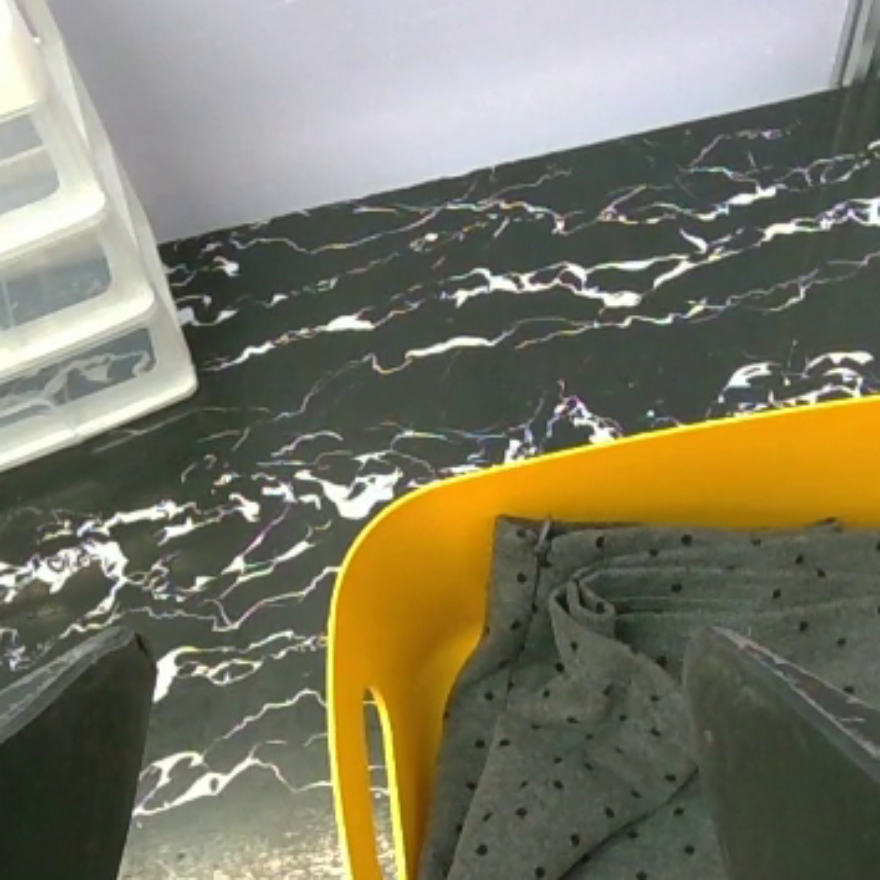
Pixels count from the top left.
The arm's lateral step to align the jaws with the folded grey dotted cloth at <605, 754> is seven centimetres to the right.
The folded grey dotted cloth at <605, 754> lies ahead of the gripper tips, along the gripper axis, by ten centimetres.
